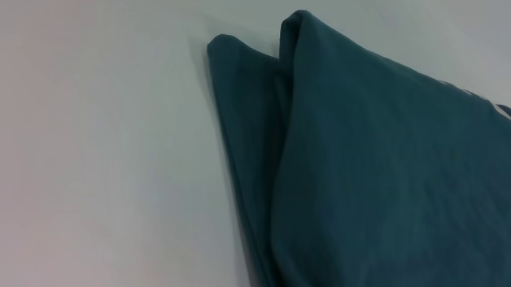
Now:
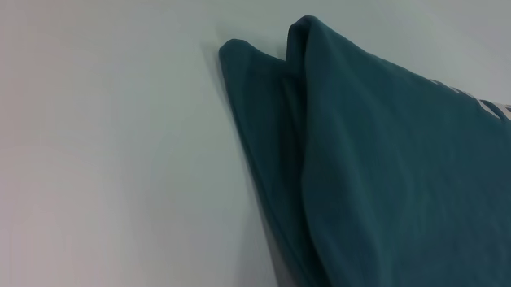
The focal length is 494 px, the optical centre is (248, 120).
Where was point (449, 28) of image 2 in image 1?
[473, 39]
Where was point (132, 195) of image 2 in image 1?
[117, 246]
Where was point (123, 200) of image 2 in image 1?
[106, 252]
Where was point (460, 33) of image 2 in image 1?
[485, 44]
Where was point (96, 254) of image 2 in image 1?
out of view
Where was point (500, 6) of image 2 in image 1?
out of view
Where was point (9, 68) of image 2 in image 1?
out of view
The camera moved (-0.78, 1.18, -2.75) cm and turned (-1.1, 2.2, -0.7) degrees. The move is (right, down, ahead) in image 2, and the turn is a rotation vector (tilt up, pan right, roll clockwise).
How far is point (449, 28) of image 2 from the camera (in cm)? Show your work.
Same point in image 1: (473, 39)
Lens distortion: small
Without the rotation = (473, 39) rotated by (1.1, -2.2, 0.7) degrees = (452, 33)
Disparity in y = 33 - 28 = 5 px, too small to triangulate
Depth ≈ 65.1 cm
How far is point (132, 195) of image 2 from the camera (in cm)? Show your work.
Same point in image 1: (117, 246)
Lens distortion: small
Without the rotation = (117, 246) rotated by (1.1, -2.2, 0.7) degrees = (96, 236)
Disparity in y = 236 - 195 = 41 px
Pixels from centre = 236 - 120 = 116 px
Depth = (focal length · move down - pixels from centre · move ahead) / disparity = (494 · 1.18 - 116 · (-2.75)) / 41 = (582.92 - (-319)) / 41 = 901.92 / 41 = 22.0 cm
